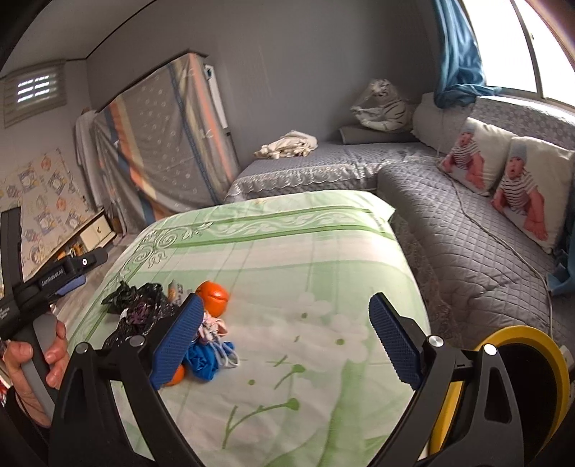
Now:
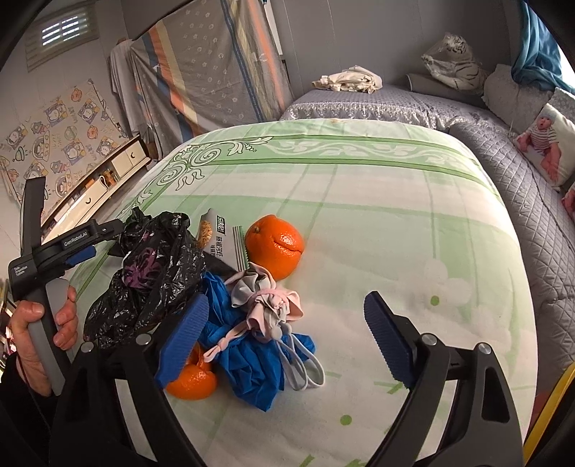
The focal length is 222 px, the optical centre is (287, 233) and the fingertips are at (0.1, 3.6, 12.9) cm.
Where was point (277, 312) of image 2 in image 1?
[209, 327]
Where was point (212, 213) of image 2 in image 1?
[174, 282]
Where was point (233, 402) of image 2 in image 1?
[193, 382]
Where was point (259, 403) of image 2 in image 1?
[204, 375]
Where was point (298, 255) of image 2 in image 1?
[224, 301]
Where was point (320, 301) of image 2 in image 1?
[238, 324]
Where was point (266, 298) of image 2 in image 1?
[203, 321]
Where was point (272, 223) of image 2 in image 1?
[208, 285]
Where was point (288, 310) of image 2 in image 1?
[217, 328]
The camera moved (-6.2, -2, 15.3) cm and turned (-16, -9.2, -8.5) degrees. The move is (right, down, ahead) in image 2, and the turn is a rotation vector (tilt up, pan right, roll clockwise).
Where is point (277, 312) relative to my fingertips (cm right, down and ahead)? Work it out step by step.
Same point in image 1: (209, 327)
Lens distortion: too large to triangulate
Depth ≈ 14.0 cm
Right of the camera ≈ -0.7 cm
Down from the camera ≈ 5.2 cm
From the fingertips = (right, down, depth) - fingertips = (-0.7, 5.2, 14.0) - (0.1, 3.6, 12.9) = (-0.8, 1.6, 1.1) cm
Between the fingers? no
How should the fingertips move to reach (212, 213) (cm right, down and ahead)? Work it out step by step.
Same point in image 1: (174, 282)
Lens distortion: too large to triangulate
Depth ≈ 21.3 cm
Right of the camera ≈ -7.5 cm
Down from the camera ≈ -2.0 cm
From the fingertips = (right, down, depth) - fingertips = (-7.5, -2.0, 21.3) - (0.1, 3.6, 12.9) = (-7.6, -5.6, 8.4) cm
Between the fingers? no
